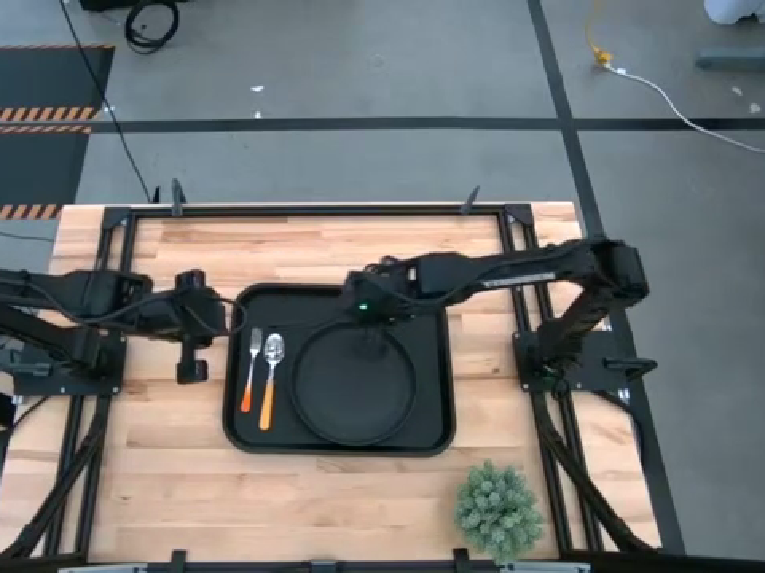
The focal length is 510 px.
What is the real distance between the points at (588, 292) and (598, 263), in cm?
5.3
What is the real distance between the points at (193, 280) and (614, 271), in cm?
60.9
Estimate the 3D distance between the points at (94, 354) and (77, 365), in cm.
3.7
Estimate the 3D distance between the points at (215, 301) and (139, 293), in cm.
11.4
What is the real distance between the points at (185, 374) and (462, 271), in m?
0.44
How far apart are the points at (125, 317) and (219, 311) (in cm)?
13.8
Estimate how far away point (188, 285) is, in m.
0.81
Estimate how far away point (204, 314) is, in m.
0.76
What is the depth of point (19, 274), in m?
0.67
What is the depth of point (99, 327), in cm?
66.8
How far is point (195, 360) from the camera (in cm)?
77.7
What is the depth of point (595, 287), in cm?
66.7
